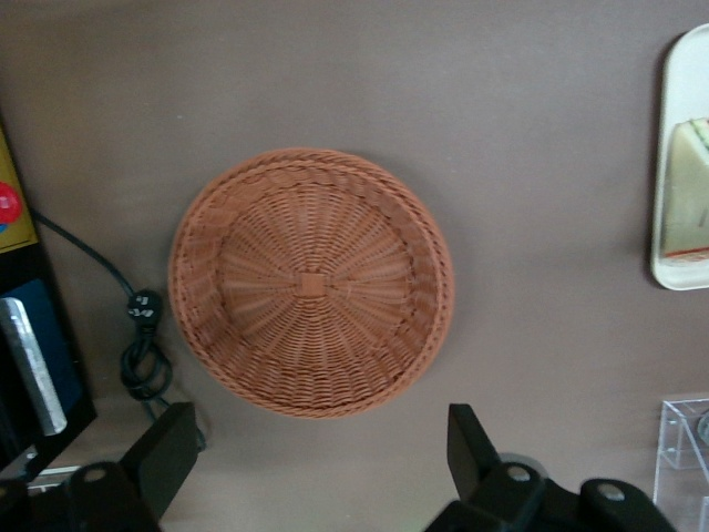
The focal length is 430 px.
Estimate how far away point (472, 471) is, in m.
0.115
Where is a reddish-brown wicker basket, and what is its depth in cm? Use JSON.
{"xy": [310, 284], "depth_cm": 47.1}
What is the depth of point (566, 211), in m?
0.462
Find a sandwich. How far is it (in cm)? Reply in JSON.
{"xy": [687, 184], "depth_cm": 42.5}
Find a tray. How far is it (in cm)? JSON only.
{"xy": [674, 270], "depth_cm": 47.1}
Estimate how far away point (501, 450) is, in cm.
55.3
